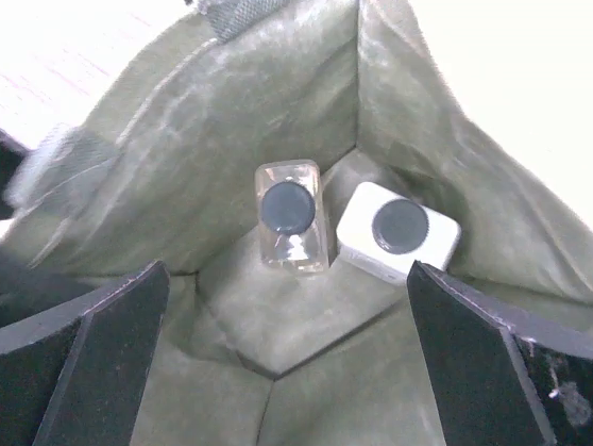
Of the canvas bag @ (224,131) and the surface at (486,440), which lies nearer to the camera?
The surface at (486,440).
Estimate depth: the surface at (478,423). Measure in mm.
96 mm.
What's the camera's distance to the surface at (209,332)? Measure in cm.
43.3 cm.
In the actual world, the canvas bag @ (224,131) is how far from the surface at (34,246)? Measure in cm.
11.8 cm.
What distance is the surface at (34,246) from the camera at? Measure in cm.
18.0 cm.
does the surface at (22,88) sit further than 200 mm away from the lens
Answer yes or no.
Yes.
